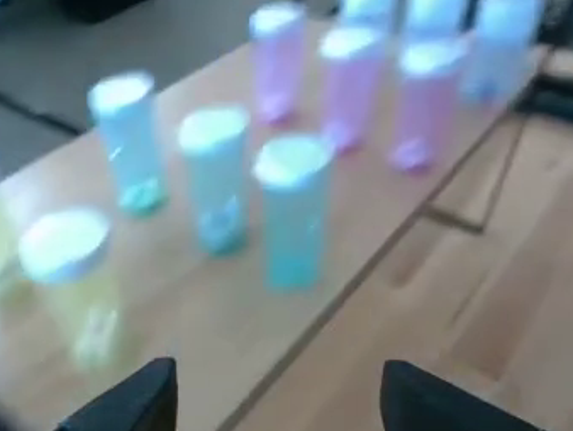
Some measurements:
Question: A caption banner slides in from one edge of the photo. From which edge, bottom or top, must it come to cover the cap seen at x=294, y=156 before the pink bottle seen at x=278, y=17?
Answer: bottom

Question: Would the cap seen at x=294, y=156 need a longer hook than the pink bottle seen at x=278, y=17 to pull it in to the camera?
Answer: no

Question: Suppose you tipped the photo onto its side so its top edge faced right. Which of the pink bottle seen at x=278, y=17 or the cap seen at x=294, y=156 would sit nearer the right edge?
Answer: the pink bottle

